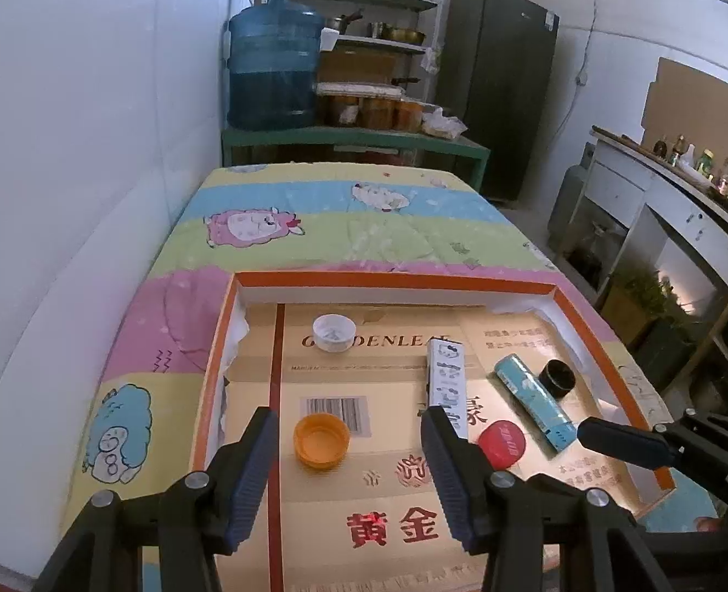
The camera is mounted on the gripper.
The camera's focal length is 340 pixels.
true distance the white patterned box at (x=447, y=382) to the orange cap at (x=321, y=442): 9cm
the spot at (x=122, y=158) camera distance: 24cm
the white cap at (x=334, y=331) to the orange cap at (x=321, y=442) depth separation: 7cm
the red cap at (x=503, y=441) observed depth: 18cm
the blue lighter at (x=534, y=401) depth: 21cm
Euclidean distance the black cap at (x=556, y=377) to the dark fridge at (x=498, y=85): 203cm
